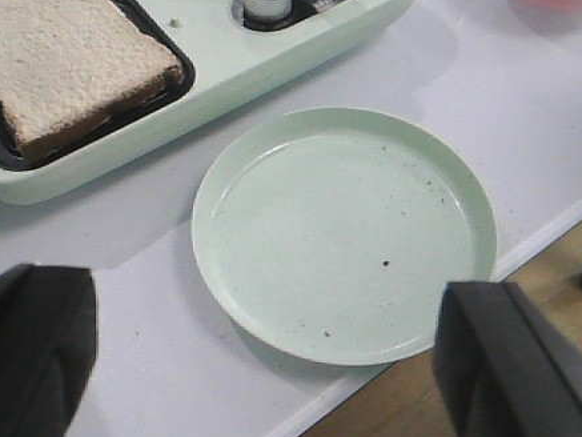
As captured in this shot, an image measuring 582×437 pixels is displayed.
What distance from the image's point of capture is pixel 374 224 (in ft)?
1.371

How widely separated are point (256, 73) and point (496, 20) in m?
0.230

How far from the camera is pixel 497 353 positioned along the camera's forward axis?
0.301ft

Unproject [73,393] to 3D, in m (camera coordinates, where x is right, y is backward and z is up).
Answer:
(-0.034, -0.103, -0.027)

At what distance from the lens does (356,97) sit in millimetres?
485

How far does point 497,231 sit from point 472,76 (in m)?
0.153

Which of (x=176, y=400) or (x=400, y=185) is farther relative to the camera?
(x=400, y=185)

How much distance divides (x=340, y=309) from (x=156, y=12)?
9.47 inches

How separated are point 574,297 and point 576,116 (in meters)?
0.893

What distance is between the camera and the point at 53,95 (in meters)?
0.381

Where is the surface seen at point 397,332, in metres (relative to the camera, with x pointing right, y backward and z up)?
(0.060, -0.376, -0.064)

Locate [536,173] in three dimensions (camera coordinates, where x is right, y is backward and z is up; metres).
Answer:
(0.166, -0.448, 0.031)

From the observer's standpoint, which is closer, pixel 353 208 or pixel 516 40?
pixel 353 208

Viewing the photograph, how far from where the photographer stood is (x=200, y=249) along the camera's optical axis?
1.284 ft

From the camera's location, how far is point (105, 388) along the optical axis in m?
0.364

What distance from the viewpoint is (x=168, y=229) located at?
41.8cm

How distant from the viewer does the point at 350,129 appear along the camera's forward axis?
45.5 cm

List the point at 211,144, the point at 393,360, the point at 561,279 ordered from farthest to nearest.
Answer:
the point at 561,279
the point at 211,144
the point at 393,360

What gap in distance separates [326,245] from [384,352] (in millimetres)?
76

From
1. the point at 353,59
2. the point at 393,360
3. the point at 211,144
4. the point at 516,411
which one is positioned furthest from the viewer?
the point at 353,59

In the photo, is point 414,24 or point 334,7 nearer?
point 334,7

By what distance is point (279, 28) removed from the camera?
437 mm

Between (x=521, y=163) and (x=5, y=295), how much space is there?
0.411 meters
